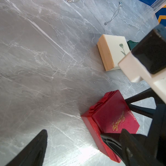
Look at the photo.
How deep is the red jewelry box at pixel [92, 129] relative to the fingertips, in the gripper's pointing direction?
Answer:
2.1 in ahead.
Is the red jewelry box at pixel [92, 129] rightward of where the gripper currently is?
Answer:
yes
